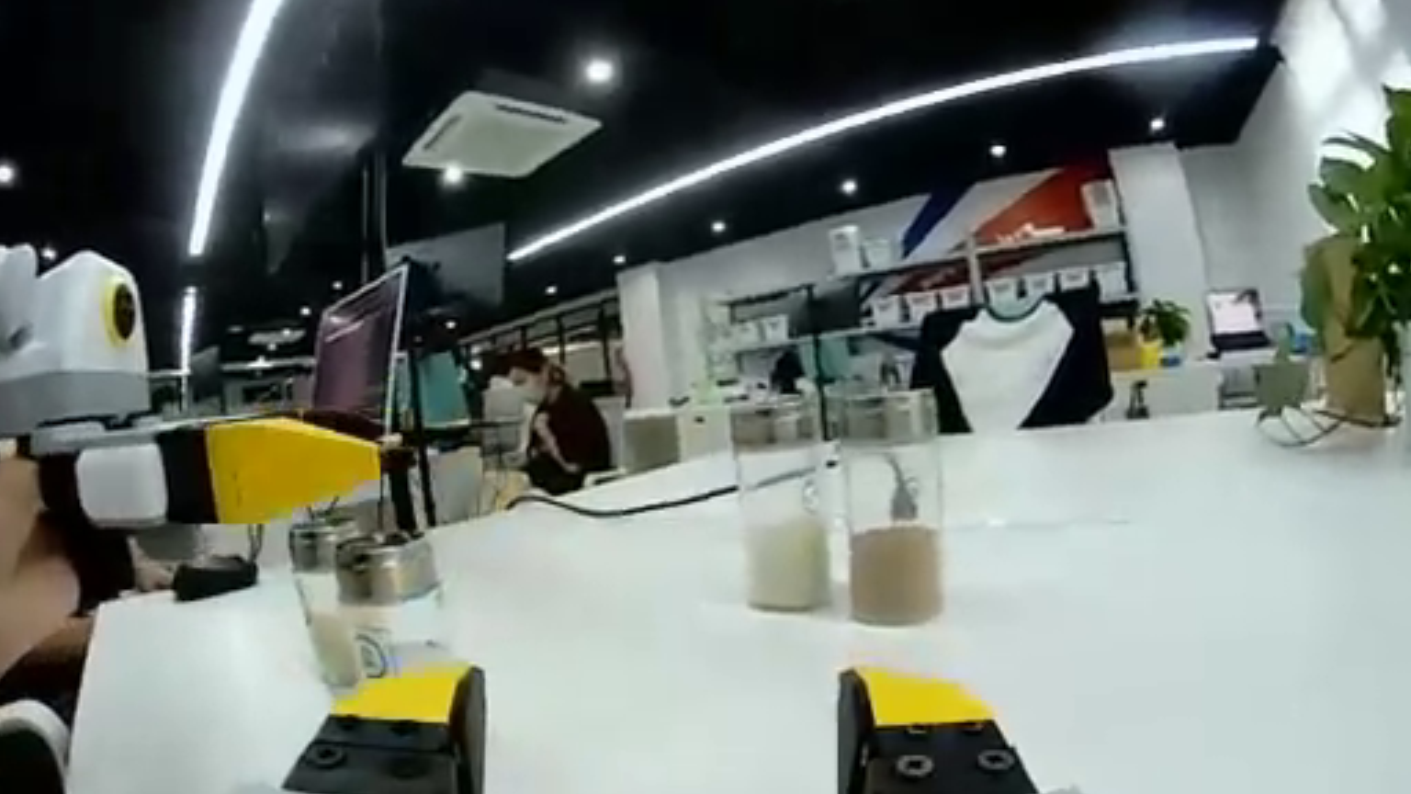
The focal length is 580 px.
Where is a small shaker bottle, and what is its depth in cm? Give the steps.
Position in the image: (781, 453)
Opposite edges: (741, 509), (821, 501)
Size in pixels = √((821 - 741)² + (509 - 501)²) = 80 px
Actual size ≈ 4.7 cm
Depth = focal length × actual size / size in pixels = 580 × 4.7 / 80 = 34.1 cm
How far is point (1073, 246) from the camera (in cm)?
377.8
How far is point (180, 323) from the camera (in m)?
4.405
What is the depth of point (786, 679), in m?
0.245
